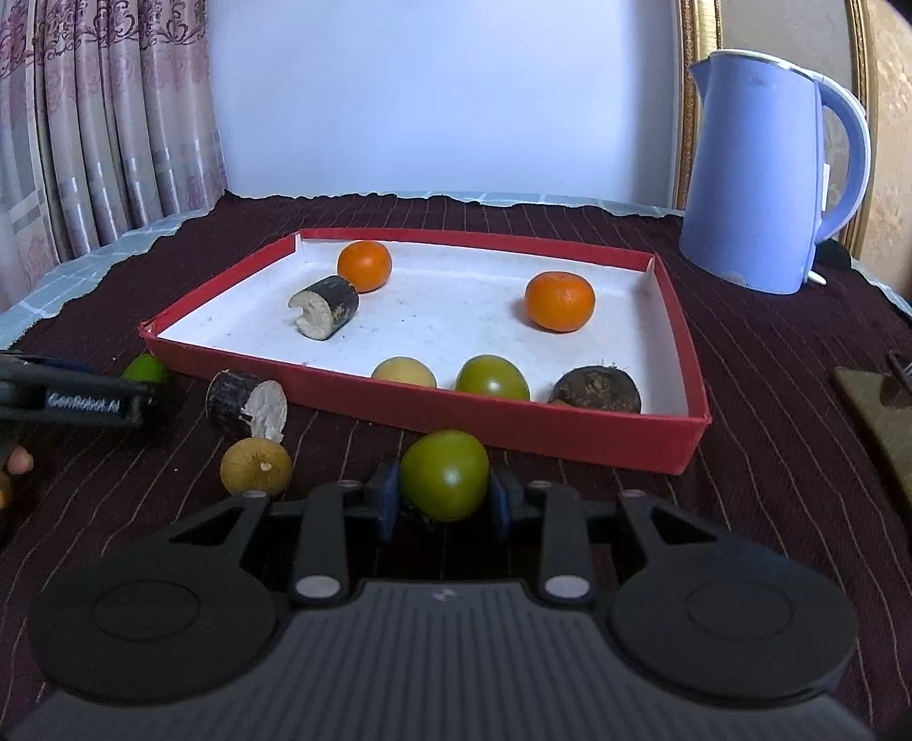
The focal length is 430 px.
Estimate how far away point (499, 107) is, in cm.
75.8
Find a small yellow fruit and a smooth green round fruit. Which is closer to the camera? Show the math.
Small yellow fruit: pixel (255, 464), depth ≈ 15.5 cm
Smooth green round fruit: pixel (444, 469), depth ≈ 12.5 cm
Comparison: 12.5 < 15.5
Closer to the camera: smooth green round fruit
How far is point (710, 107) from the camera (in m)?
0.300
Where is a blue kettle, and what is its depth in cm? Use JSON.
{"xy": [755, 224], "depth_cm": 30.3}
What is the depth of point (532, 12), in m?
0.611
